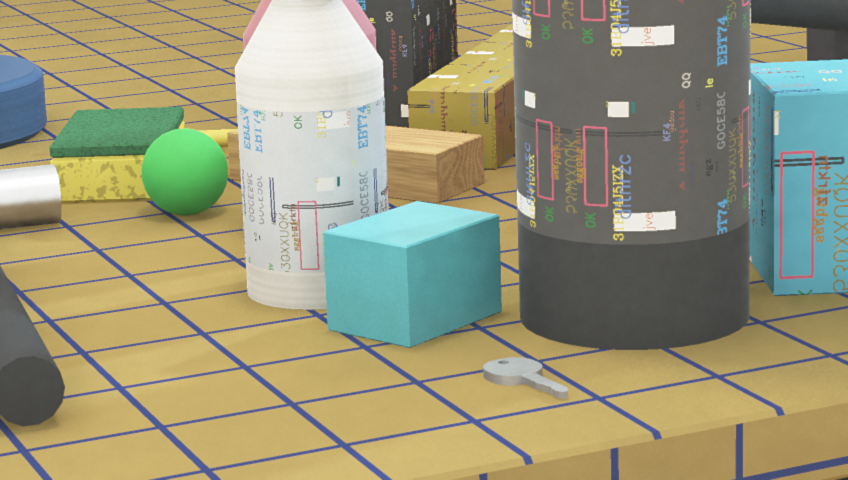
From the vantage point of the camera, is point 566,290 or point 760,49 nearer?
point 566,290

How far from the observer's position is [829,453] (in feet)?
2.578

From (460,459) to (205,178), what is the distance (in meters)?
0.339

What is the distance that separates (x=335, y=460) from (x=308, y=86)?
0.194m

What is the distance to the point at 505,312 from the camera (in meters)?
0.894

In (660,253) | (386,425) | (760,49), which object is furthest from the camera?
(760,49)

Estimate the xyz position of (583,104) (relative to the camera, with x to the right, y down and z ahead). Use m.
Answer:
(0.057, -0.049, 0.824)

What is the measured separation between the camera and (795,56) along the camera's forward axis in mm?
1392

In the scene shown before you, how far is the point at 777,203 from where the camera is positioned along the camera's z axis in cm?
89.2

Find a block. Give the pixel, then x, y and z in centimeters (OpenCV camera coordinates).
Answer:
(412, 273), at (-0.4, 1.2, 84.8)

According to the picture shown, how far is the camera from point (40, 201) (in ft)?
3.410

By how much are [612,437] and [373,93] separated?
0.208 metres

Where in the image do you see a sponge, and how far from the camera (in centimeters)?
(108, 152), 108.3 centimeters

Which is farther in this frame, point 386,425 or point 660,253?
point 660,253

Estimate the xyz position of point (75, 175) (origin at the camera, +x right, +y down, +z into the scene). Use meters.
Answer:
(-0.165, -0.030, 1.086)

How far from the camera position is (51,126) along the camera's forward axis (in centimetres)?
126.6

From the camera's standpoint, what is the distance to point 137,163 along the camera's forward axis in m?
1.084

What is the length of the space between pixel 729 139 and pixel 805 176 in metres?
0.066

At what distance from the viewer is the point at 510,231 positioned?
101.3 centimetres
